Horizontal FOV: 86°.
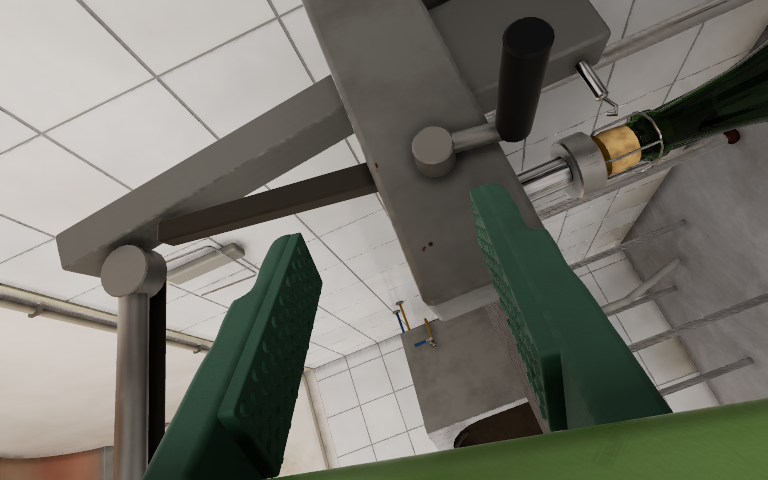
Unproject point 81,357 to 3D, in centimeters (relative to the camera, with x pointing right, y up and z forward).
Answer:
(-99.4, -38.6, 136.1)

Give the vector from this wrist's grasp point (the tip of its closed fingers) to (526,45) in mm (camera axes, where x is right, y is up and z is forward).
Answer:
(54, 72, 17)

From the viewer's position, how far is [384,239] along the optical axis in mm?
1326

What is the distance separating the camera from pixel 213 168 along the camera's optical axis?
0.33 metres

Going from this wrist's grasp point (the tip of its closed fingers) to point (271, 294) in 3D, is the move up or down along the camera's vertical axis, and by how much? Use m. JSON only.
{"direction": "down", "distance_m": 0.019}

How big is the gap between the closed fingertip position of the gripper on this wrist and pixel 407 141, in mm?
129

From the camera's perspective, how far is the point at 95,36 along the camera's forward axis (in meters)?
0.56

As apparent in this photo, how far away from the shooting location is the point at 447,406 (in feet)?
4.83

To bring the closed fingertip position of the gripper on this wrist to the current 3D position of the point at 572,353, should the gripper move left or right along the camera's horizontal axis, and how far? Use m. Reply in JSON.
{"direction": "right", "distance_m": 0.028}

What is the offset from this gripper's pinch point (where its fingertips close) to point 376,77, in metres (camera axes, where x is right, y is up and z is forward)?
(-0.008, 0.104, 0.132)

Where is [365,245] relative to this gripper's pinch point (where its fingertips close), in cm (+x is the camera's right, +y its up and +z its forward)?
(-6.1, -2.2, 117.4)

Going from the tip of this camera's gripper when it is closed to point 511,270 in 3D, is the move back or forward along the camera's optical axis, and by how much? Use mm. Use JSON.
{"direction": "back", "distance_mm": 57}

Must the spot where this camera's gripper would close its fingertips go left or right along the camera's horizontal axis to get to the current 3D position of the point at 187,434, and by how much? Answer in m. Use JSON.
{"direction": "left", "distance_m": 0.038}

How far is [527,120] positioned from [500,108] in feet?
0.05

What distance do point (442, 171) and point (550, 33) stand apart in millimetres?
93

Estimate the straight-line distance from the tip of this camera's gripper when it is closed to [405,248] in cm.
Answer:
9.9

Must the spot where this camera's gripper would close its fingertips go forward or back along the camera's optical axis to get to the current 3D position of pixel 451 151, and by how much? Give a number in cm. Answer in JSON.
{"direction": "forward", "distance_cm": 8.2}

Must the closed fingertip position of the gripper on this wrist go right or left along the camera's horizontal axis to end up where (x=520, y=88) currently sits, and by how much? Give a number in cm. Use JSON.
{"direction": "right", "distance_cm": 5.7}

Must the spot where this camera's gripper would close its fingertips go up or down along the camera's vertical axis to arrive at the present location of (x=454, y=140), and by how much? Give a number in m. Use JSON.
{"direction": "up", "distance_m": 0.050}

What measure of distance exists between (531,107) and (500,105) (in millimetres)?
14
